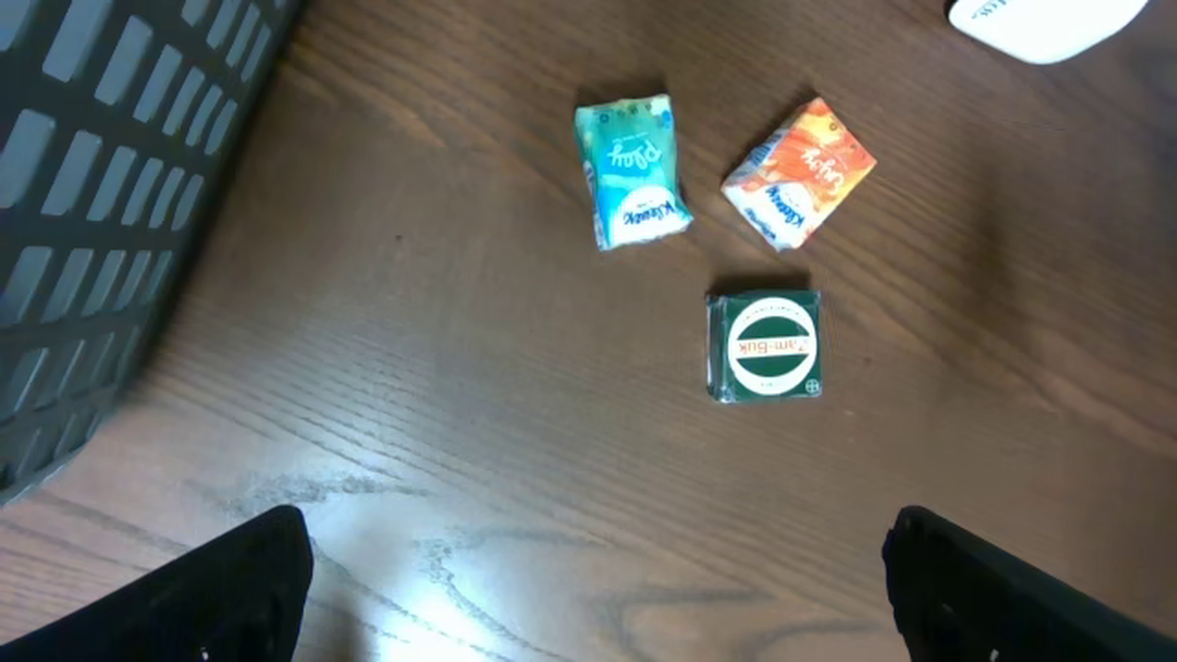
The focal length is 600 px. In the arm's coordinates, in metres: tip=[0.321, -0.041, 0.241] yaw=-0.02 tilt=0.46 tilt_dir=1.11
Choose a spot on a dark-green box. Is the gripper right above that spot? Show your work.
Dark-green box: at (762, 322)
Where the gripper would land: (499, 372)
Gap right in the picture ≈ 0.146 m
Gap up in the picture ≈ 0.030 m
Picture right, in the arm's axes = (cos(yaw), sin(yaw)) = (cos(-0.02), sin(-0.02)) = (1.000, -0.020)
Picture up, in the arm's axes = (-sin(yaw), cos(yaw)) = (0.020, 1.000)
Move = gap right × picture right + gap up × picture up = 0.146 × (1.000, -0.020) + 0.030 × (0.020, 1.000) = (0.147, 0.027) m
Goal = tip + move = (0.321, -0.041) + (0.147, 0.027) = (0.468, -0.014) m
Length of the move = √(0.147² + 0.027²) = 0.149 m
Lined up (within 0.02 m)? 0.149 ≥ 0.02, so no
